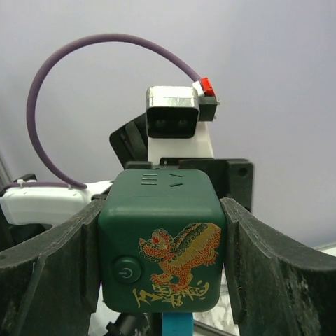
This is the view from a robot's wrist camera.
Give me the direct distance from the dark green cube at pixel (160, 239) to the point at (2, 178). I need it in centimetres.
Straight line: 70.7 cm.
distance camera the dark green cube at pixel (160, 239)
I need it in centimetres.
That's 11.4 cm.
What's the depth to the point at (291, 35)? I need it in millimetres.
It's roughly 618 mm from the lens.
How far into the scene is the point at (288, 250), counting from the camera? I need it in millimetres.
76 mm, roughly.
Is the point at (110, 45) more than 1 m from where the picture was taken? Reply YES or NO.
NO
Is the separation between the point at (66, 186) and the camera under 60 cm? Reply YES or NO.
YES
